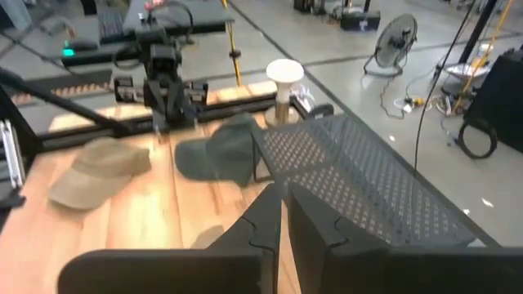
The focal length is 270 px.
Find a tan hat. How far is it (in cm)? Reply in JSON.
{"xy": [109, 162], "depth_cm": 57.8}
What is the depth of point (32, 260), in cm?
46.7
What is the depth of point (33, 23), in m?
3.418
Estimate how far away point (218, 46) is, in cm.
321.8
